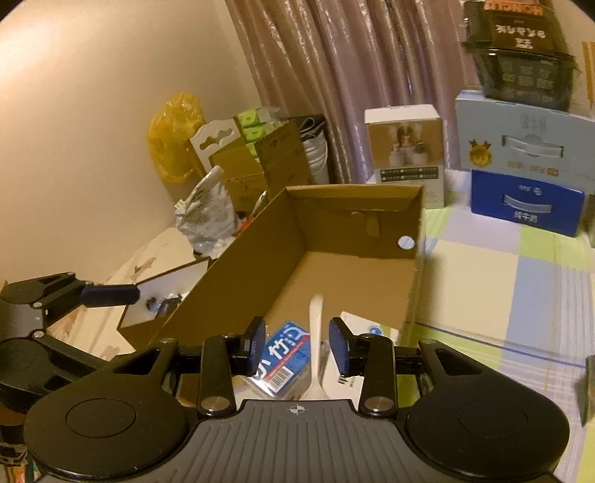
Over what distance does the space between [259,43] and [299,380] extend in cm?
202.9

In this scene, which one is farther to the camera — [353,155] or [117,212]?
[353,155]

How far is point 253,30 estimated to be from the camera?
1.43 metres

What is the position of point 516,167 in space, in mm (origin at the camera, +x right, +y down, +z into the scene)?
(364, -148, 334)

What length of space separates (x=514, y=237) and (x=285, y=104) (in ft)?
5.74

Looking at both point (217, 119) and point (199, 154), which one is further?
point (217, 119)

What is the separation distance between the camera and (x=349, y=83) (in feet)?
4.38

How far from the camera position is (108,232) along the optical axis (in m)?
1.26

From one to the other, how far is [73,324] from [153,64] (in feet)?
4.93

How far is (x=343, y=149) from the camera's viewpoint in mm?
1556

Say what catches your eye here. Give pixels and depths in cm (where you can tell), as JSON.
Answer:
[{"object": "white plastic spoon", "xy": [316, 346]}, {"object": "table", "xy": [502, 282], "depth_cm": 31.6}]

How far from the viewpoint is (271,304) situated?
1.296 feet

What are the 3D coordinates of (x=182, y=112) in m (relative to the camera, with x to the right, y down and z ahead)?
(-0.594, -0.772, 1.254)

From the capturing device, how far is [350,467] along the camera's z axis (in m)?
0.04

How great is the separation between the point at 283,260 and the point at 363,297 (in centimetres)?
12.9

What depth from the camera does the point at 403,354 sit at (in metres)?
0.08

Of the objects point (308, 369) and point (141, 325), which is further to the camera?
point (141, 325)

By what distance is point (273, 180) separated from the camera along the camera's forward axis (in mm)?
1134
